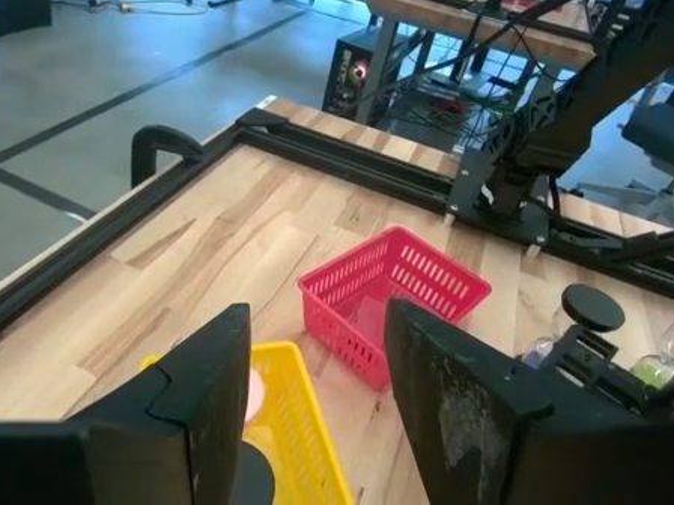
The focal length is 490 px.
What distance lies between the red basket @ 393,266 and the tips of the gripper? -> 41.8cm
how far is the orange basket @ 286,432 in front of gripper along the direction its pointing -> 18.9cm
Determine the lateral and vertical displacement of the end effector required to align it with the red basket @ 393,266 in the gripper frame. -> right 10.9cm / down 14.6cm
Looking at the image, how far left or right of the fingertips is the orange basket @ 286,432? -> left 0.5cm
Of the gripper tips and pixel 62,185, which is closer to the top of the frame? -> pixel 62,185
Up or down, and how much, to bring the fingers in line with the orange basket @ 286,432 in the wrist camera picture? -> down 19.7cm
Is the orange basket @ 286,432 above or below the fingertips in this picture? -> below
